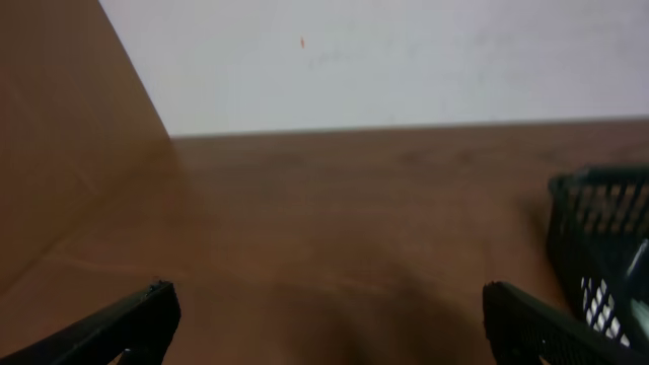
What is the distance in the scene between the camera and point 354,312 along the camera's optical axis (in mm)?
333

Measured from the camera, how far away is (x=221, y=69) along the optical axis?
0.61m

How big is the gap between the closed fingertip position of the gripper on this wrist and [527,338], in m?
0.05

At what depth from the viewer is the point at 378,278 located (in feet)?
1.18

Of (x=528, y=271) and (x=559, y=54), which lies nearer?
(x=528, y=271)

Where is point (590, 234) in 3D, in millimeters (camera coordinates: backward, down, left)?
(-346, 55, -280)

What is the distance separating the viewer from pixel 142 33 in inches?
23.20

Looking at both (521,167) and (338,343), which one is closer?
(338,343)

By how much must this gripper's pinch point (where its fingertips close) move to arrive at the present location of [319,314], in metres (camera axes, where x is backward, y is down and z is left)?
(-0.242, 0.101, 0.006)

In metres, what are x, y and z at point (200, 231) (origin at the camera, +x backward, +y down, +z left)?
(-0.467, 0.069, 0.180)

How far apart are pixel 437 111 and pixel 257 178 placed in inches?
13.17

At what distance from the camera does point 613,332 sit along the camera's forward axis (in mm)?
244

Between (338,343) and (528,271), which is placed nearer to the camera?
(338,343)

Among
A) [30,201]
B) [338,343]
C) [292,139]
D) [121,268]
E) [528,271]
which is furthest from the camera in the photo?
[292,139]

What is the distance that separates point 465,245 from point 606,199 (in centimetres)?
14.1

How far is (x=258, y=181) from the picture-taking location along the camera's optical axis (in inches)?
21.38

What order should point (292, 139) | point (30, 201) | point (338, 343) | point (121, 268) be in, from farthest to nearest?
point (292, 139) > point (30, 201) > point (121, 268) > point (338, 343)

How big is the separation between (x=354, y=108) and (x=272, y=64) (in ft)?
0.55

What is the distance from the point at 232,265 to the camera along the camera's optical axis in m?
0.41

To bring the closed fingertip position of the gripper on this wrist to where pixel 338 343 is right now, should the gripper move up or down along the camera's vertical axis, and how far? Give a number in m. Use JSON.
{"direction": "down", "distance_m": 0.118}

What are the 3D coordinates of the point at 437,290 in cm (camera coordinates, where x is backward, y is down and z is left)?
(-33.8, 11.0, -11.4)

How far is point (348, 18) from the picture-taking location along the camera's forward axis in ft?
1.69

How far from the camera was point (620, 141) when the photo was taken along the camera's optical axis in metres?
0.48

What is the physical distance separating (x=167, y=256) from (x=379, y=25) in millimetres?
458

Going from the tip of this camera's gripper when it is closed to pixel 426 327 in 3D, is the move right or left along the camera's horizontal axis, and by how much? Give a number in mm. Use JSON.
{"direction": "right", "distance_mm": 95}

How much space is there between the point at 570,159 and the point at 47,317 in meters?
0.71

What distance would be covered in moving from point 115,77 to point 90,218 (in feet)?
0.84
